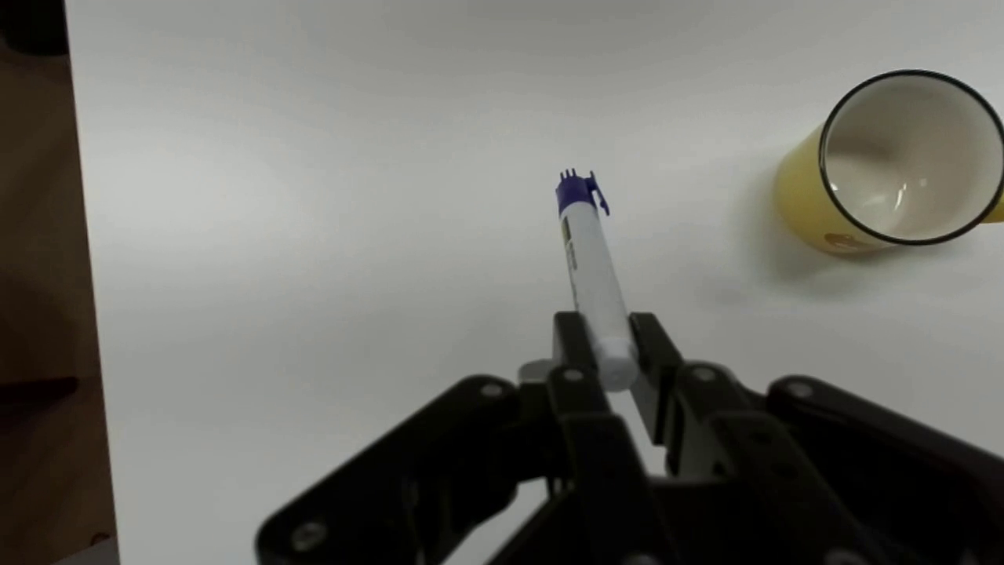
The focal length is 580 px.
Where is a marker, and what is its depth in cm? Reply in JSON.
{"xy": [598, 297], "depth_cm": 17.4}
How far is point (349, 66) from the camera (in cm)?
43.9
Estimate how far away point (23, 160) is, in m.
1.268
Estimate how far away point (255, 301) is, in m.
0.436
